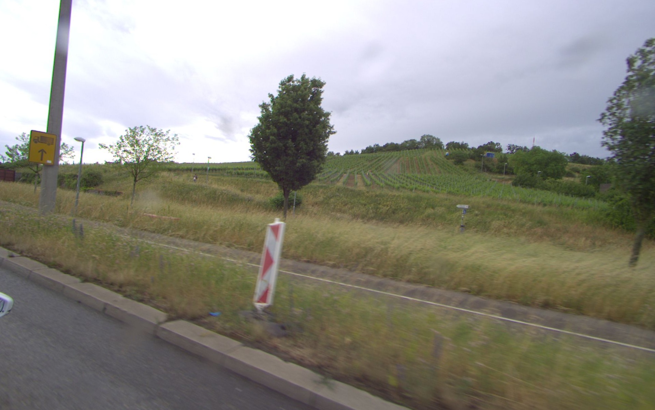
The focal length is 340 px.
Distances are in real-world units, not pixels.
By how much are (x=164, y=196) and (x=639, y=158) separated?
38.5 meters

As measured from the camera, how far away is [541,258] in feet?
34.4

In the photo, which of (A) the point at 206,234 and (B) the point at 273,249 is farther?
(A) the point at 206,234

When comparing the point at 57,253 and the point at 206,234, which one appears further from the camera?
the point at 206,234

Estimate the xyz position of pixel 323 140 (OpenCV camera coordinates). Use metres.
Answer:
(-0.27, -3.34, 15.92)

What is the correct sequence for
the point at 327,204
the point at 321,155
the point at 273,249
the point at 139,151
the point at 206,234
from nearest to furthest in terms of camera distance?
the point at 273,249, the point at 206,234, the point at 321,155, the point at 139,151, the point at 327,204

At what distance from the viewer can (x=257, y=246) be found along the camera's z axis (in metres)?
11.9

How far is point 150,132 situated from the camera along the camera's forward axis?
21.7 meters

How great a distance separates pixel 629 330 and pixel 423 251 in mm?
4812

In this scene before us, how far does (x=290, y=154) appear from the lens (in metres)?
14.7

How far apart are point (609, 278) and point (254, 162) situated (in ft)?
43.2

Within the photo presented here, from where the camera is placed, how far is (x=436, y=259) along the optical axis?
32.2ft

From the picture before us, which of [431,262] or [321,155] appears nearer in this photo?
[431,262]

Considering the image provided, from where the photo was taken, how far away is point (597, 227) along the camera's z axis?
2963 centimetres

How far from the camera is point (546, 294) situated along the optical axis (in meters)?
8.12

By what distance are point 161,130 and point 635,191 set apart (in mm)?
23821

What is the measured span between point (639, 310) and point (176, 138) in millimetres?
24399

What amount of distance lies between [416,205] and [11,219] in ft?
105

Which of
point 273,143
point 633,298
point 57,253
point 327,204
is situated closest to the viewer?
point 57,253

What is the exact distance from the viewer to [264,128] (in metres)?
14.8

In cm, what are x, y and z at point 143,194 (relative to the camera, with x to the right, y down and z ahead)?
(-2090, -216, 3787)

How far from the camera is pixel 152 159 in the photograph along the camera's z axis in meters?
22.4

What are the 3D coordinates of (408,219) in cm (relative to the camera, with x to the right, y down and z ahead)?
(773, 49, 3278)
